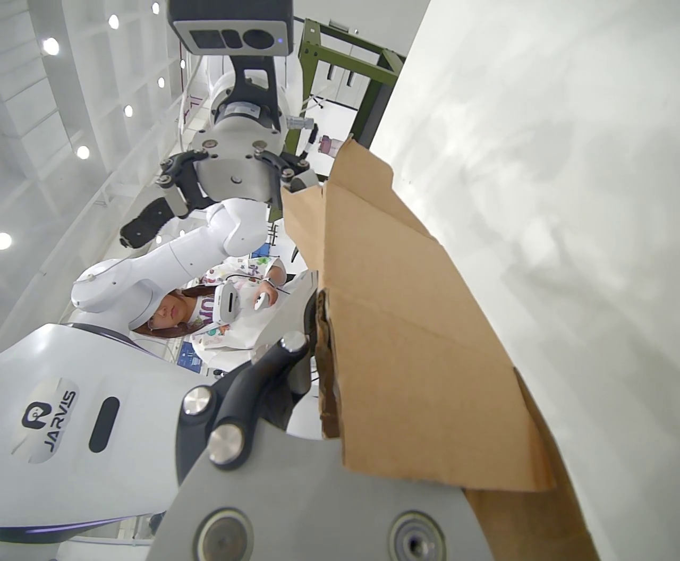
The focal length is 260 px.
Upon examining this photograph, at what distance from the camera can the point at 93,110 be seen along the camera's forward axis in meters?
4.00

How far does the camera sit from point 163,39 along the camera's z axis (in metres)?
5.10

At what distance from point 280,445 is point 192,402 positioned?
3.0cm

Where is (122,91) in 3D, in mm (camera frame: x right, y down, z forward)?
(-3949, -3259, 4510)

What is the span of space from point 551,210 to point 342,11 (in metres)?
1.54

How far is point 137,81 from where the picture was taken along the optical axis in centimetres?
479.3

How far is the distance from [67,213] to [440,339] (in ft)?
19.67

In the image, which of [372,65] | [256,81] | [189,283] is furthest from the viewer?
[189,283]

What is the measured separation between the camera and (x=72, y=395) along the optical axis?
0.30 metres

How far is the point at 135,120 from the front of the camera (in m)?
5.08

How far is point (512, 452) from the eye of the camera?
0.201ft

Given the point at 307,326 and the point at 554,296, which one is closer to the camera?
the point at 307,326

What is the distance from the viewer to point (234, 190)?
0.678ft

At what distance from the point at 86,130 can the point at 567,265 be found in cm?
620.5

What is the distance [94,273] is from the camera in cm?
46.0

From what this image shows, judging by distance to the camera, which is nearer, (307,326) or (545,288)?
(307,326)

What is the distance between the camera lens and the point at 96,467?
0.29 m

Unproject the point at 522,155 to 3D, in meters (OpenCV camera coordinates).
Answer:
(0.172, -0.097, 0.217)

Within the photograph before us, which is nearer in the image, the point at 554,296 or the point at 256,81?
the point at 554,296

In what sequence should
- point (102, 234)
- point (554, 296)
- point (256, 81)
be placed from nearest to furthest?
point (554, 296)
point (256, 81)
point (102, 234)

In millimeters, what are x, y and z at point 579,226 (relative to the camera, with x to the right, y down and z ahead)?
(179, -26, 168)

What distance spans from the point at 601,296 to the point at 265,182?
0.825ft

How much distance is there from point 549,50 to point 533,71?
0.02 m
